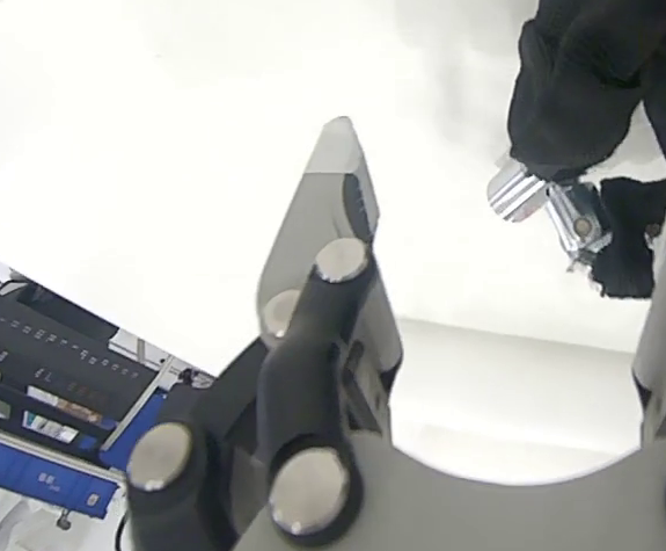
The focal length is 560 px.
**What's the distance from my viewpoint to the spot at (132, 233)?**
The camera is 32.4 cm from the spot at (132, 233).

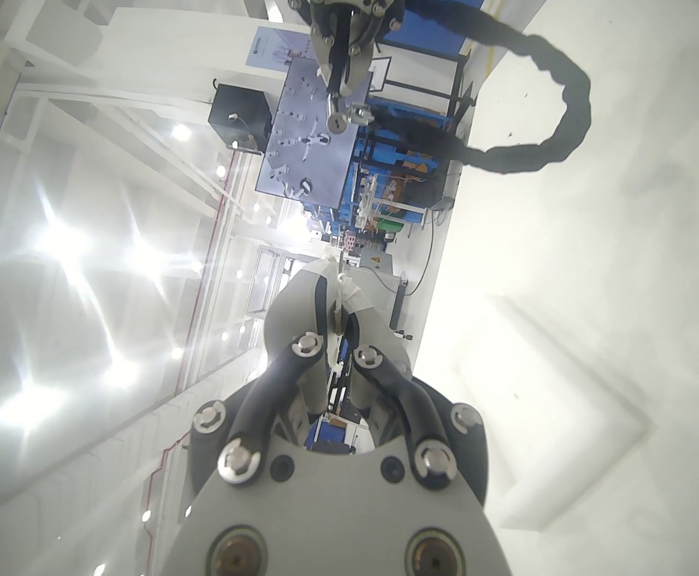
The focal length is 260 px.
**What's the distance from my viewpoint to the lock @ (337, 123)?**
The camera is 23.2 cm from the lock @ (337, 123).

